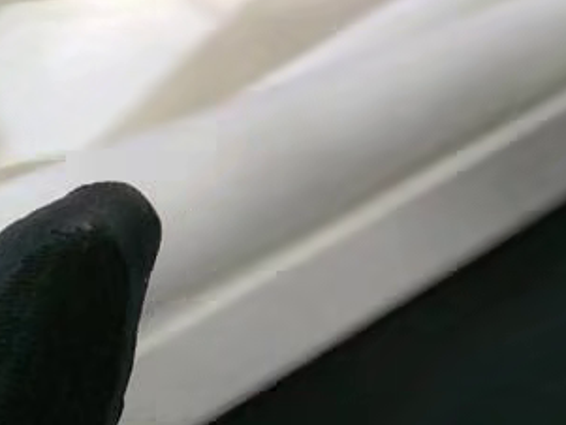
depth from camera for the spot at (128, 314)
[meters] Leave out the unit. 0.091
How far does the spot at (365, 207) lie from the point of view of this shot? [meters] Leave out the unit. 0.200
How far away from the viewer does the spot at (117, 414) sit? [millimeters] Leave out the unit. 90
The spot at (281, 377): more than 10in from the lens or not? No
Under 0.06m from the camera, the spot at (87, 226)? No
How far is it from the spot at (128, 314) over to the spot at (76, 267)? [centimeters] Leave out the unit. 1.1
